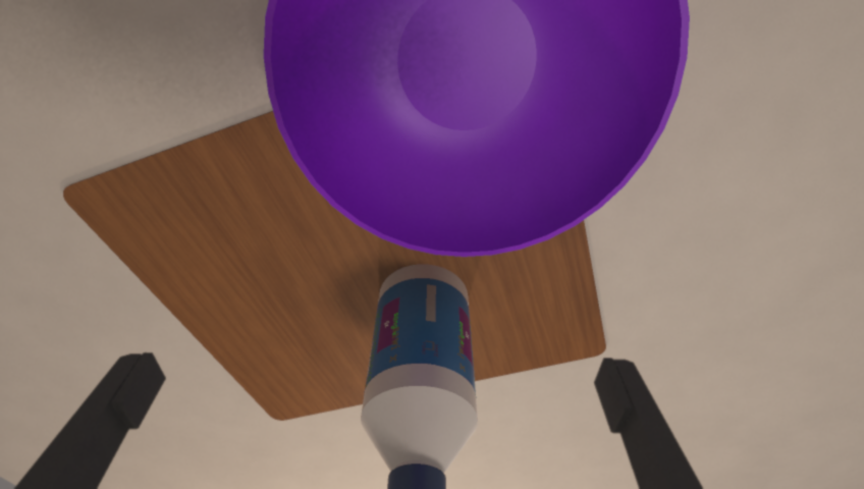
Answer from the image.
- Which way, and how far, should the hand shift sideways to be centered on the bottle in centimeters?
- right by 0.7 cm
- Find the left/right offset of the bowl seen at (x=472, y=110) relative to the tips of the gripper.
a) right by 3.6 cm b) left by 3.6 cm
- a
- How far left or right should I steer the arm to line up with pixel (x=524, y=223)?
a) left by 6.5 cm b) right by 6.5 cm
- b
